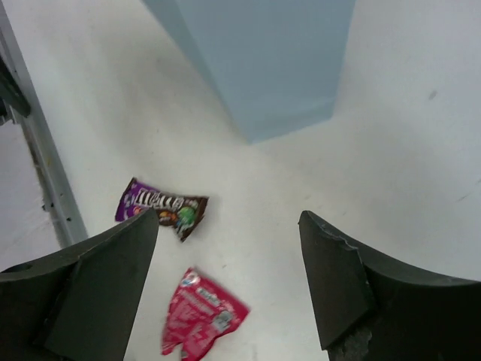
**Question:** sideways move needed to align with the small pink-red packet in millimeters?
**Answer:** Left: 36 mm

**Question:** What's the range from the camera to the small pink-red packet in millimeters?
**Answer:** About 347 mm

